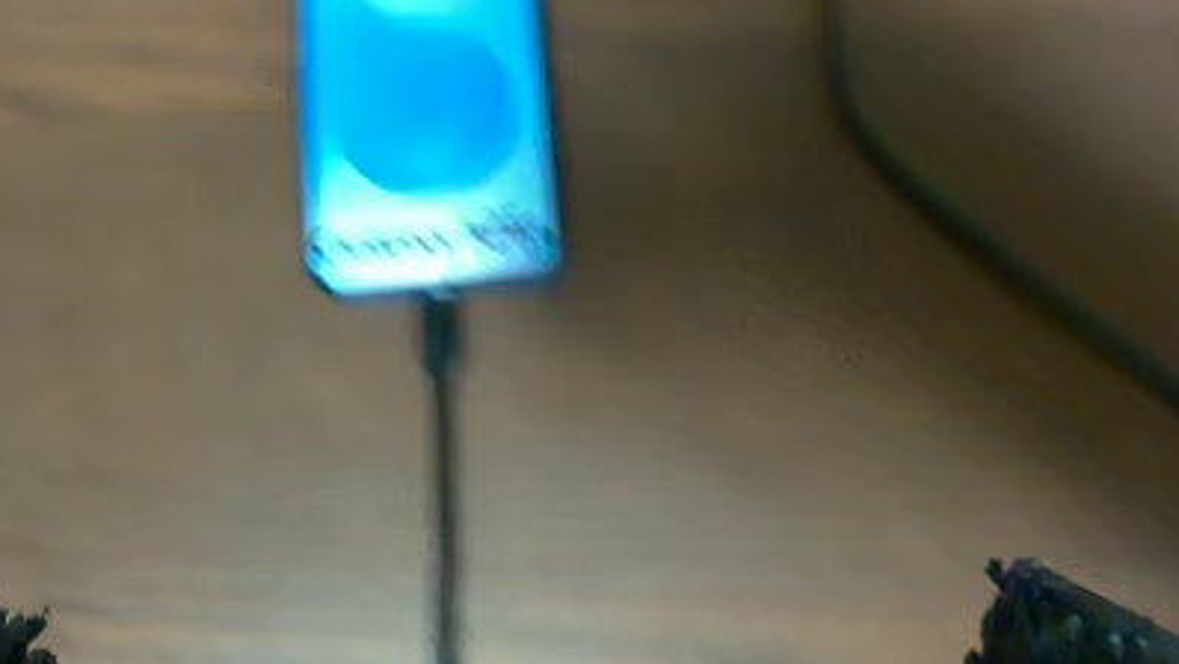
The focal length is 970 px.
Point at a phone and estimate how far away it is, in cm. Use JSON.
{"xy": [422, 78], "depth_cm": 29.2}
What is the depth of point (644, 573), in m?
0.263
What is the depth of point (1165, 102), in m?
0.275
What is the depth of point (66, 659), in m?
0.275
